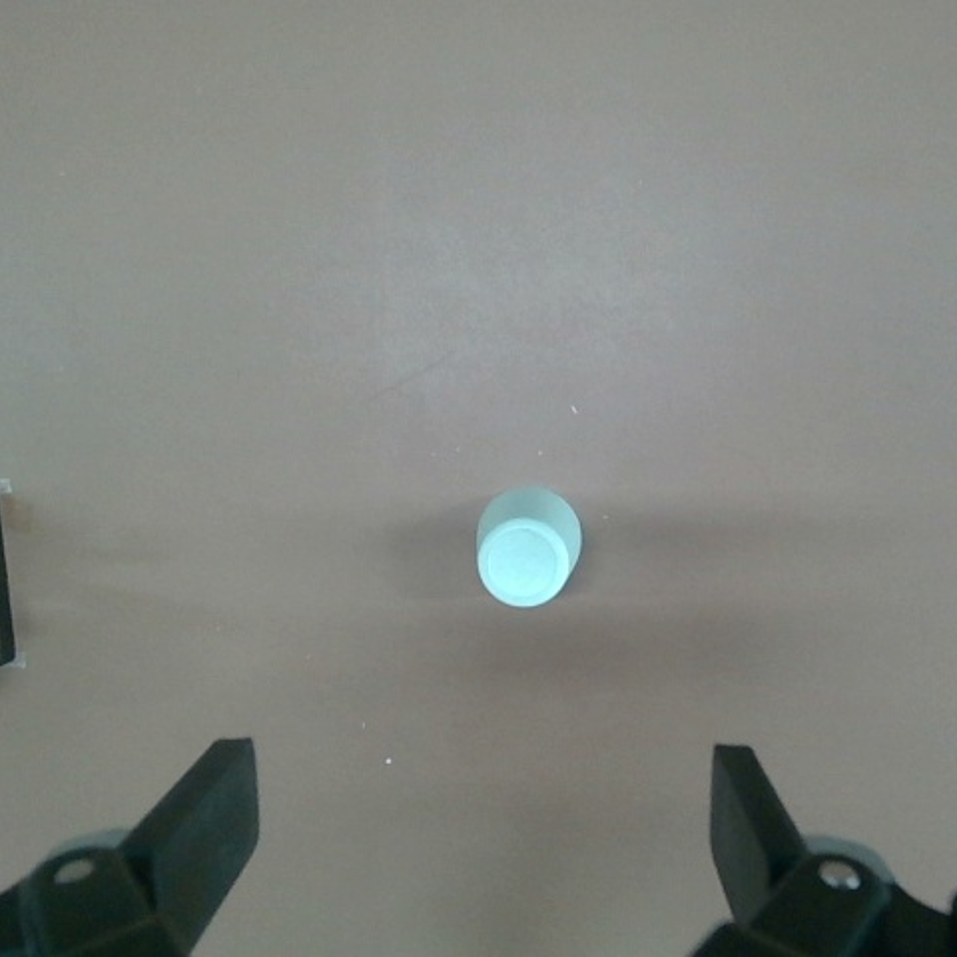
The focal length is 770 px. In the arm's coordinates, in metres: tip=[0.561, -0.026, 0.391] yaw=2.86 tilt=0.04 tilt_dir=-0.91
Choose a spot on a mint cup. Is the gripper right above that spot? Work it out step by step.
Mint cup: pixel (527, 549)
Spot straight below the gripper: (538, 533)
Error right in the picture ~ -0.008 m
Error up in the picture ~ -0.010 m
Picture right, in the arm's axes = (cos(yaw), sin(yaw)) = (cos(2.86), sin(2.86)) = (-0.961, 0.278)
Picture up, in the arm's axes = (-sin(yaw), cos(yaw)) = (-0.278, -0.961)
Move = error right * picture right + error up * picture up = -0.008 * (-0.961, 0.278) + (-0.010) * (-0.278, -0.961) = (0.010, 0.007) m
New position = tip + move = (0.561, -0.026) + (0.010, 0.007) = (0.571, -0.019) m
Distance to move = sqrt(0.010**2 + 0.007**2) = 0.012 m
Lined up (within 0.02 m)? 0.012 < 0.02, so yes
